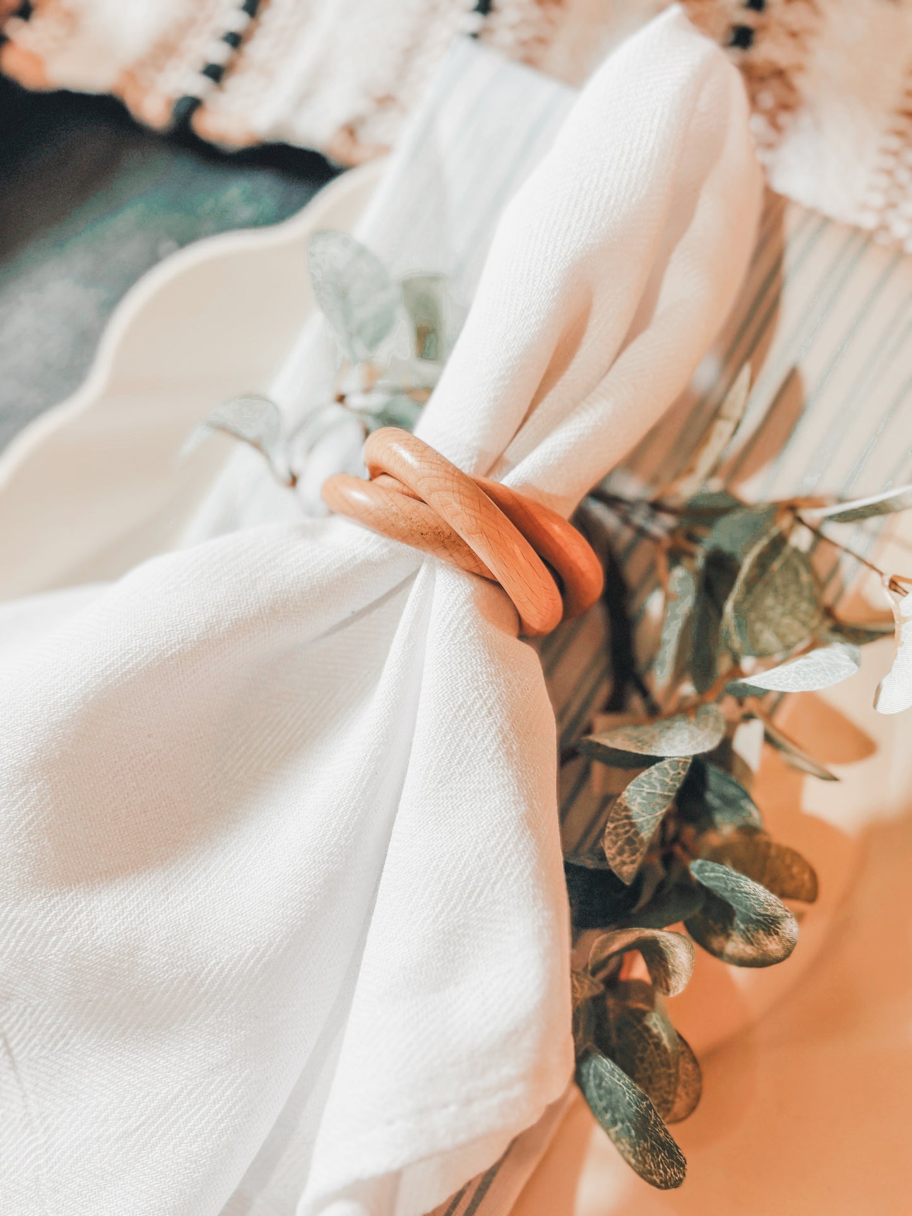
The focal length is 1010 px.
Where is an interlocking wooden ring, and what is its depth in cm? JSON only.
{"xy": [471, 527], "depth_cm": 17.8}
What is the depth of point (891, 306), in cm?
24.6
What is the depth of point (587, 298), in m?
0.21
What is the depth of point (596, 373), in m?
0.21
